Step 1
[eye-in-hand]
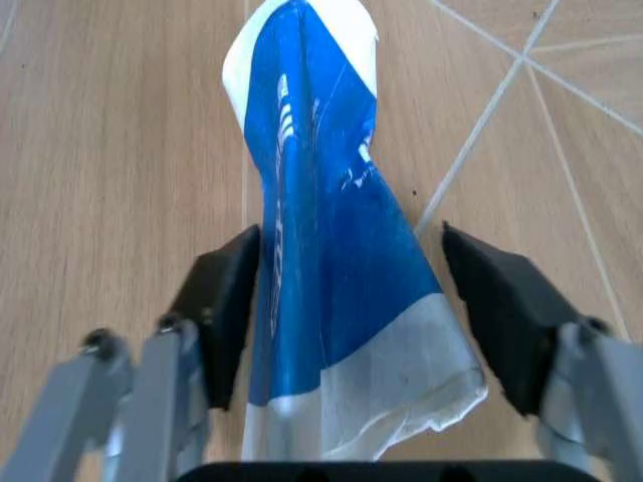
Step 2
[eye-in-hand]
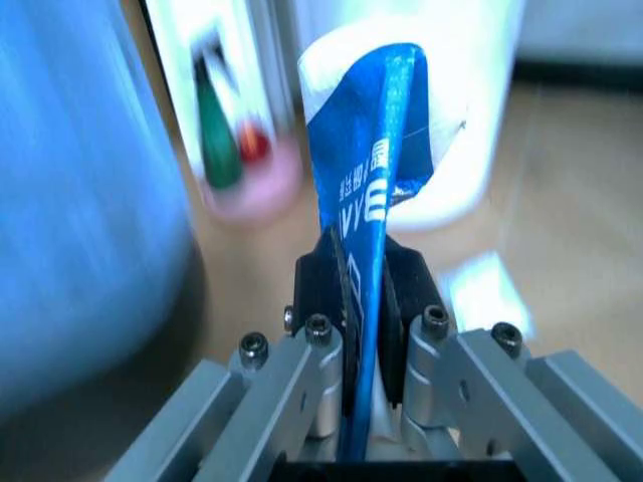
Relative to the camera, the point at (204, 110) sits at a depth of 598 mm.
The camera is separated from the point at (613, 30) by 677 mm.
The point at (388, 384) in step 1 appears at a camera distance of 108 mm.
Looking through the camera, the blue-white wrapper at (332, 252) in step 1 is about 128 mm away.
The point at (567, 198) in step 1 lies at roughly 146 mm from the camera.
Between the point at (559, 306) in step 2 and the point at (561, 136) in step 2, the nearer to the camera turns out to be the point at (559, 306) in step 2.
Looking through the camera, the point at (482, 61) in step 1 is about 171 mm away.
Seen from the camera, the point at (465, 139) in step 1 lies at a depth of 158 mm.
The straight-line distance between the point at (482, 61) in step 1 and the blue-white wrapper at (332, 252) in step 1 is 119 mm.
